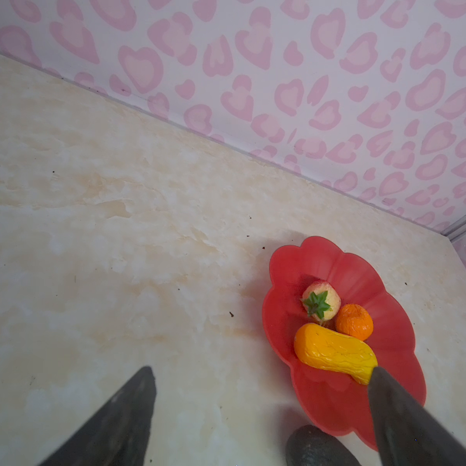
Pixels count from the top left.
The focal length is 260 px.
Query: Pulling the small orange located at (353,317) to centre it in the picture: is the leading edge its left or right side?
Result: left
Query: Measuring sideways from the small orange located at (353,317), which edge of the frame, left or right, could a ruler reach only in the longest distance?
Result: left
Query: Which way should the yellow-orange elongated fruit located at (327,350) be pushed to move it toward the middle of the photo, right or left?
Result: left
Query: Which half of the photo should I crop off to remove the yellow-orange elongated fruit located at (327,350), left or right?
Result: right
